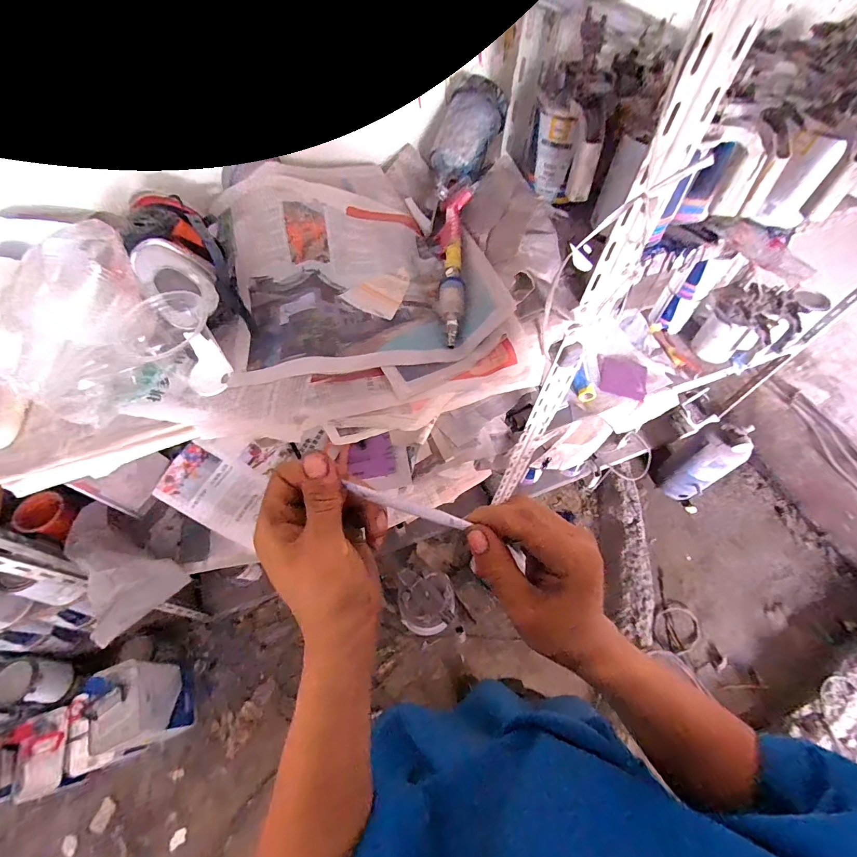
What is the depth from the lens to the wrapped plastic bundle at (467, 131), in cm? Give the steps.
Opposite edges: (485, 79), (446, 188)
Real span across the line of sight ≈ 18.7 cm
Span in pixels = √((485 − 446)² + (188 − 79)²) = 116 px
Focal length ≈ 390 px
Depth = focal length × real span / span in pixels = 390 × 18.7 / 116 = 62.9 cm
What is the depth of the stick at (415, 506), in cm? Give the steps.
Opposite edges: (344, 486), (470, 527)
Real span across the line of sight ≈ 8.6 cm
Span in pixels = √((470 − 344)² + (527 − 486)²) = 133 px
Depth = focal length × real span / span in pixels = 390 × 8.6 / 133 = 25.2 cm
